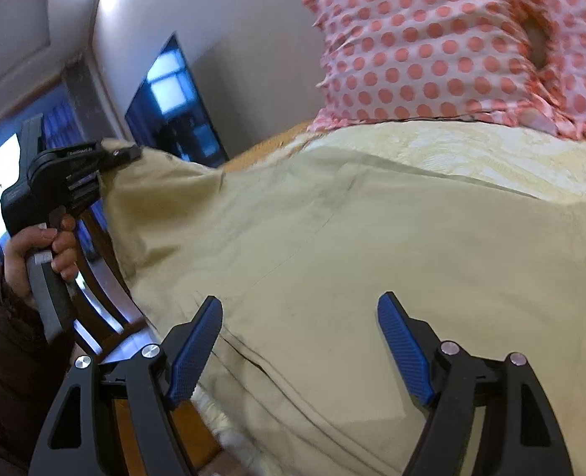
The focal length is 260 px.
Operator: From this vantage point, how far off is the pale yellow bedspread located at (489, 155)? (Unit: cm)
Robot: Around 19.1cm.
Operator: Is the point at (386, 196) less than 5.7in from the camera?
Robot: No.
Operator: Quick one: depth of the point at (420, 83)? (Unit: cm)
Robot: Around 30.6cm.
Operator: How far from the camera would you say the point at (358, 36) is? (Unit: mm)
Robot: Around 337mm.
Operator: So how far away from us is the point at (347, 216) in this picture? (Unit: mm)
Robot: Around 186mm.
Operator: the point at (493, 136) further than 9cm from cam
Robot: Yes.
